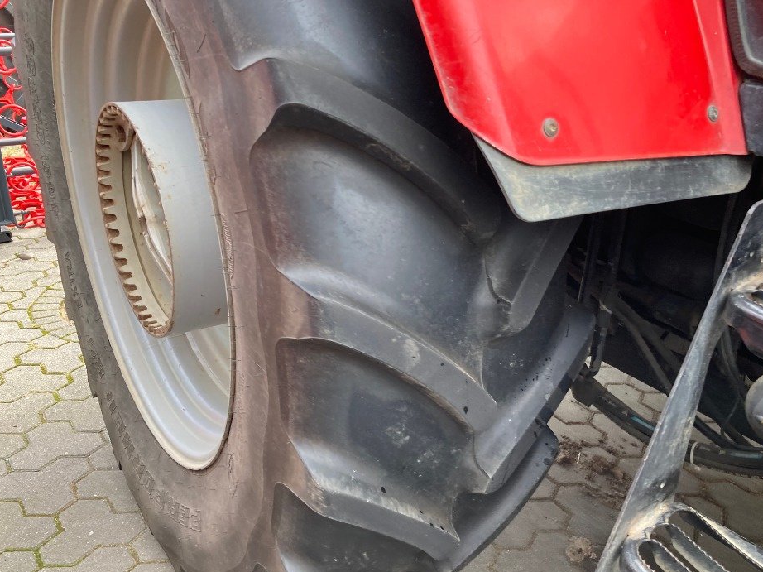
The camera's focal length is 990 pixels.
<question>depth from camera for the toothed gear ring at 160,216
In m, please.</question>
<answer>1.79</answer>
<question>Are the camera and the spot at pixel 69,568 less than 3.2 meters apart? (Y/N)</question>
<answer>Y</answer>
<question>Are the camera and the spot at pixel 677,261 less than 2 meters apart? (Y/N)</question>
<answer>Y</answer>
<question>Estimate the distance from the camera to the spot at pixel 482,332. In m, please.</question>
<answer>1.31</answer>
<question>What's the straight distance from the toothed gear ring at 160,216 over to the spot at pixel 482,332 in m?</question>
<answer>0.75</answer>
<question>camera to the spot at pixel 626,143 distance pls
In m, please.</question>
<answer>1.18</answer>
